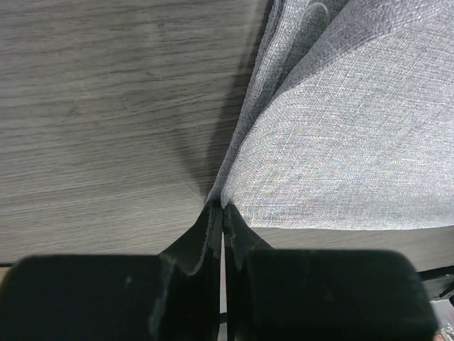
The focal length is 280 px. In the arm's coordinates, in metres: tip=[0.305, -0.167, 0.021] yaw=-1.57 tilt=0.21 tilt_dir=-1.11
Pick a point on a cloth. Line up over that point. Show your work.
Cloth: at (344, 145)
Spot straight below the gripper: (219, 198)
Gap right in the picture ≈ 0.062 m
Gap up in the picture ≈ 0.031 m
Picture right, in the arm's axes = (cos(yaw), sin(yaw)) = (cos(-1.57), sin(-1.57)) = (0.001, -1.000)
Picture up, in the arm's axes = (-sin(yaw), cos(yaw)) = (1.000, 0.001)
Move = gap right × picture right + gap up × picture up = 0.062 × (0.001, -1.000) + 0.031 × (1.000, 0.001) = (0.031, -0.062) m
Target = tip + move = (0.305, -0.167) + (0.031, -0.062) = (0.336, -0.229) m
Distance to move = √(0.031² + (-0.062)²) = 0.069 m
Lined up to begin with (within 0.02 m)? 0.069 ≥ 0.02, so no
